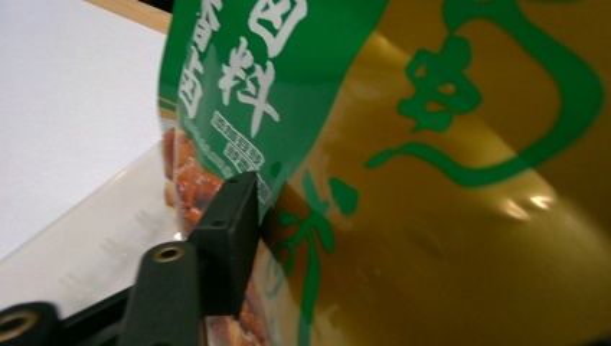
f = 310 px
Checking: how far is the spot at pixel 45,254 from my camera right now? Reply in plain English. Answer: Looking through the camera, the spot at pixel 45,254 is about 15.0 centimetres away.
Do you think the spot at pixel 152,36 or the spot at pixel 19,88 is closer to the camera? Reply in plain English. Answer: Comparing how far the spot at pixel 152,36 and the spot at pixel 19,88 are from the camera, the nearer is the spot at pixel 19,88.
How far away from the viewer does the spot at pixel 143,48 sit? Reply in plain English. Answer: The range from the camera to the spot at pixel 143,48 is 35.8 centimetres.
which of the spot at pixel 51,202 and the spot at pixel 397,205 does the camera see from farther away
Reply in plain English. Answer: Between the spot at pixel 51,202 and the spot at pixel 397,205, the one lying at greater depth is the spot at pixel 51,202.
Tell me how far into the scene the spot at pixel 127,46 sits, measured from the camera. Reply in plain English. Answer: The camera's distance to the spot at pixel 127,46 comes out to 35.6 centimetres.
